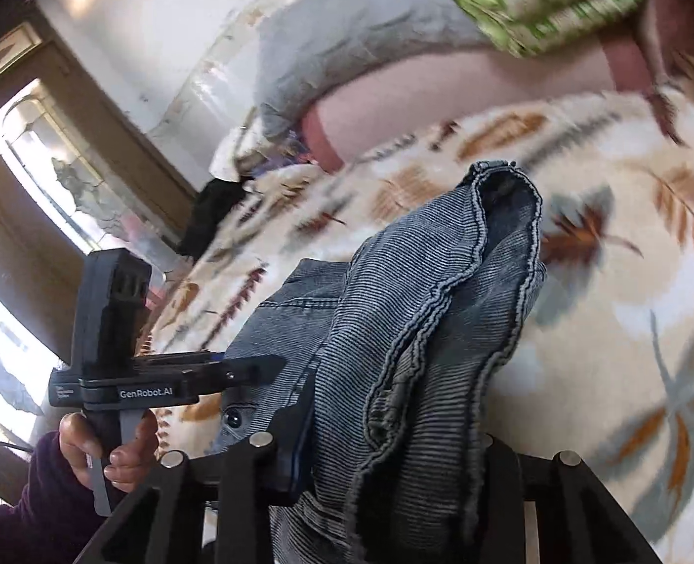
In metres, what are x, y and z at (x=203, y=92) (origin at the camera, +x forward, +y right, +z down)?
(0.961, -0.596, -0.782)

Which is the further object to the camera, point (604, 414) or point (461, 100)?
point (461, 100)

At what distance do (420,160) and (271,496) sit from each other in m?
0.49

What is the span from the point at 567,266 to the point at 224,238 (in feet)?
2.73

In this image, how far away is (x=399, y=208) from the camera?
0.39 meters

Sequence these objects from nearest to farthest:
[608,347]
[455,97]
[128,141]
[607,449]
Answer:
[607,449], [608,347], [455,97], [128,141]

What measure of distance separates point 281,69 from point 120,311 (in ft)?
2.18

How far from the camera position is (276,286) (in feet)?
1.46

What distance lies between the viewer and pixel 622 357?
0.410ft

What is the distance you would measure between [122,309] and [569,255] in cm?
34.2

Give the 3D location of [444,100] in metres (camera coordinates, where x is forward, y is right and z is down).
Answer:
(0.486, 0.180, -0.353)

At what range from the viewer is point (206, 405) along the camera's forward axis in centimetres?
33.7

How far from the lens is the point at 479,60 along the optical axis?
397 millimetres

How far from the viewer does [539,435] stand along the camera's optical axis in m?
0.13

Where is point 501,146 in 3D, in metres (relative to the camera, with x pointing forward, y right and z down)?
(0.356, 0.211, -0.195)

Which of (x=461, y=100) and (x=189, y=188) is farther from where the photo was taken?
(x=189, y=188)

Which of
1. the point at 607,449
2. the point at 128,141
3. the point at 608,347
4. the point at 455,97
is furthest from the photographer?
the point at 128,141

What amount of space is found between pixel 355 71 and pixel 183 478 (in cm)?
69.3

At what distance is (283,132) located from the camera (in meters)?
0.72

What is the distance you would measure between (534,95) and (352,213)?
39.7 cm

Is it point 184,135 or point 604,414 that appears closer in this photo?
point 604,414

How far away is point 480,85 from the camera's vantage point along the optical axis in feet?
1.41

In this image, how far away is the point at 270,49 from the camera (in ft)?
2.00
